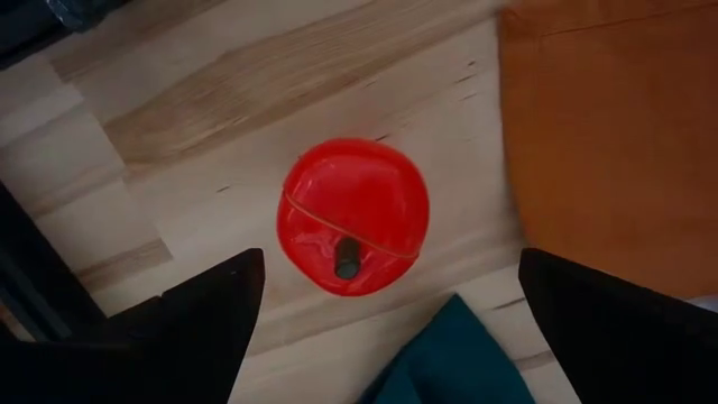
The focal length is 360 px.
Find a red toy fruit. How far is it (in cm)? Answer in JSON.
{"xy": [352, 217], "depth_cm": 11.8}
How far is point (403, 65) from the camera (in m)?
0.154
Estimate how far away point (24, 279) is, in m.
0.169
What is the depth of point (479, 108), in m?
0.159
